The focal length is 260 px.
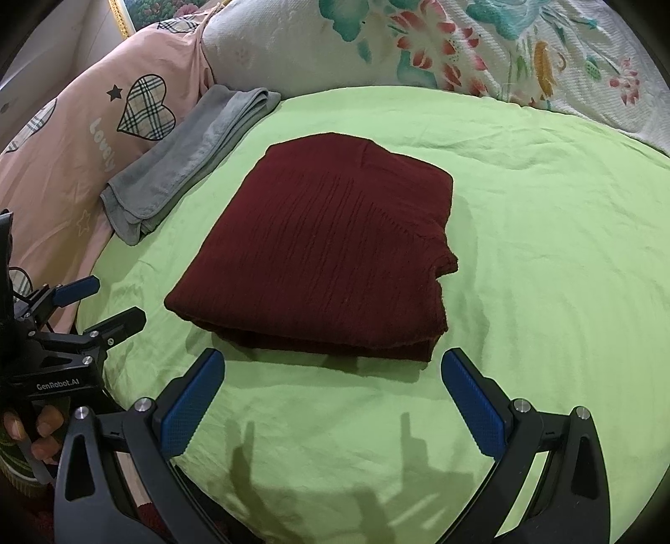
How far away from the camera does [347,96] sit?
44.9cm

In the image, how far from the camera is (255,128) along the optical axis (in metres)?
0.500

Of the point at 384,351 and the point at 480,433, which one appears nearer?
the point at 480,433

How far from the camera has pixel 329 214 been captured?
20.3 centimetres

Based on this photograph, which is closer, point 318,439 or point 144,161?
point 318,439

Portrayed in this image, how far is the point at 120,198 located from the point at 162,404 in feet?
2.088

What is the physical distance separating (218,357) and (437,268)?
13.6cm

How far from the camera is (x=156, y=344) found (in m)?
0.245

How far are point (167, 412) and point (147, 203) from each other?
1.582ft

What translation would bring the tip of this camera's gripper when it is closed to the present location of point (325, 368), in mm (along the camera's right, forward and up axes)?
(-5, 63, -36)

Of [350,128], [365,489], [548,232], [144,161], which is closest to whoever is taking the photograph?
[365,489]

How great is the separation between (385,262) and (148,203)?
0.467m

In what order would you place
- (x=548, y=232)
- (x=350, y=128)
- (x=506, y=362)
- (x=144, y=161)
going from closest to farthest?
(x=506, y=362), (x=548, y=232), (x=350, y=128), (x=144, y=161)

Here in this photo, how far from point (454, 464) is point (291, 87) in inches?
29.20

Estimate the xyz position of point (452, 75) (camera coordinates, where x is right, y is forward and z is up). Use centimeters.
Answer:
(24.1, 35.6, 40.0)

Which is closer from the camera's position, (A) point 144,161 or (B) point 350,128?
(B) point 350,128

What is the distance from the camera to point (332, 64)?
43.4cm

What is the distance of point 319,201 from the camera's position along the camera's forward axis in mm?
215

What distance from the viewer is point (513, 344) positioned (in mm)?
157

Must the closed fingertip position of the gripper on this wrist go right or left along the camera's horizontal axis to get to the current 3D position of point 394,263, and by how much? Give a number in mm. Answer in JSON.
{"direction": "right", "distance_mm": 41}

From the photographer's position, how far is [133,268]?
1.163ft

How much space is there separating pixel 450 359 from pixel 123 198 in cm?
68.9

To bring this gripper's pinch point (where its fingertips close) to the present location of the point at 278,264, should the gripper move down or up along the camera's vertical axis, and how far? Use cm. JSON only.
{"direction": "up", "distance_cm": 4.5}

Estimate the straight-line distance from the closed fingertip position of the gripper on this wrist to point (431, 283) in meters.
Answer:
0.069

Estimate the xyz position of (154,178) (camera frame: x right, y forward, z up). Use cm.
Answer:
(-39.6, 44.7, 21.9)

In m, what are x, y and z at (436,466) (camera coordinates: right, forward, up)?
(0.071, 0.128, -0.130)

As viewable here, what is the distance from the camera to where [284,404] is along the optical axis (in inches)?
7.12
